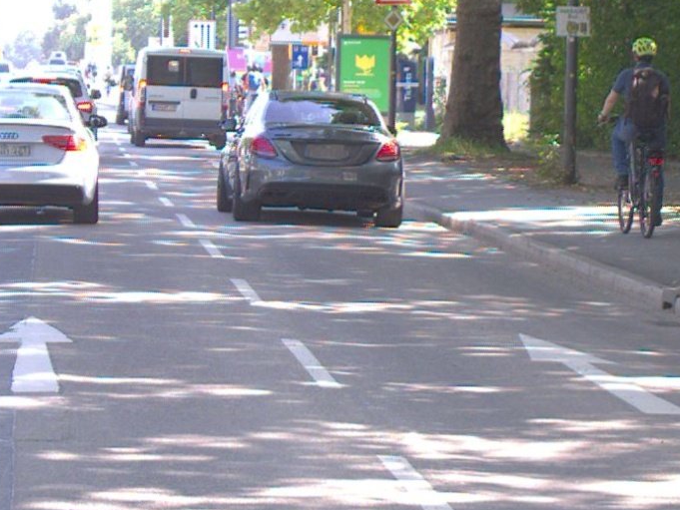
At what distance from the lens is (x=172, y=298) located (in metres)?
22.1

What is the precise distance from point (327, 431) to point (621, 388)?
9.37ft

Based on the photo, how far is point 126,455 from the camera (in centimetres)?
1337

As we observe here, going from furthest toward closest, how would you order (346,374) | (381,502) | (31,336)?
(31,336), (346,374), (381,502)

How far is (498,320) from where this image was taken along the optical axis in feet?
70.3

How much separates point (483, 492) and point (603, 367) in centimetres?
571

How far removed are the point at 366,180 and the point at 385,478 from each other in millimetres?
22739

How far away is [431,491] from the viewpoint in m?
12.6

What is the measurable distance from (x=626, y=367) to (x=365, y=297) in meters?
5.25

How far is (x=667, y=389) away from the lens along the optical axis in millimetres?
17087

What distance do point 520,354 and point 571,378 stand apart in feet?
4.18

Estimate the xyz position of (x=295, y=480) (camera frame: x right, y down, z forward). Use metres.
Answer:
(-0.17, 0.83, 12.76)

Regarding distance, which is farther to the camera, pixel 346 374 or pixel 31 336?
pixel 31 336

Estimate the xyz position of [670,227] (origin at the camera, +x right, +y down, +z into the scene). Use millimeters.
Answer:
(3035, -260, 31750)

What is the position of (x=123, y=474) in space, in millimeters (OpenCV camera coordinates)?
(-801, 809, 12700)

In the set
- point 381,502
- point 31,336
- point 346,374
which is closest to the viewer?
point 381,502

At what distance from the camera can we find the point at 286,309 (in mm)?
21572

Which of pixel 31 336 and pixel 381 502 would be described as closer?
pixel 381 502

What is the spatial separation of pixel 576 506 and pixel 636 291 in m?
13.0

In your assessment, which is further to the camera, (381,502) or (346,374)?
(346,374)

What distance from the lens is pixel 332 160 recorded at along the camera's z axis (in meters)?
35.6

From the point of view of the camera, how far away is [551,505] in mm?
12431

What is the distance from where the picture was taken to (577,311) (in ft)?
74.2
